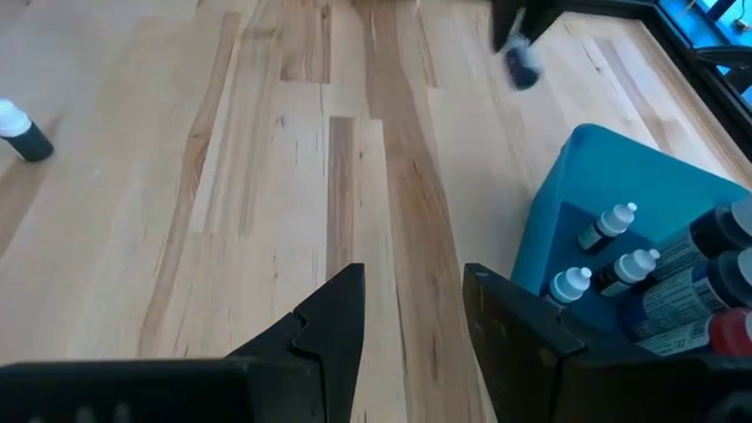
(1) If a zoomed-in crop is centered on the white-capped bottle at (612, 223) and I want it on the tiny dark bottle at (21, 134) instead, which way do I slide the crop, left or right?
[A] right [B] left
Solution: B
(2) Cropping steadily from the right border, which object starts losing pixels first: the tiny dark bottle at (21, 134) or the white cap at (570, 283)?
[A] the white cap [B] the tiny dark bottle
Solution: A
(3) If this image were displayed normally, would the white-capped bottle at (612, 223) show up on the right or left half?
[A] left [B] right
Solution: B
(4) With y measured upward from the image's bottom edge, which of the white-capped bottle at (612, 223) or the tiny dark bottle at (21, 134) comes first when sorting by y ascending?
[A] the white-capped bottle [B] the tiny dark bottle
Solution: A
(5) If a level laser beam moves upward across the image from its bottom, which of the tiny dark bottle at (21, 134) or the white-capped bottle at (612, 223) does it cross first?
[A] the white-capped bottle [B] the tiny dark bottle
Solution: A
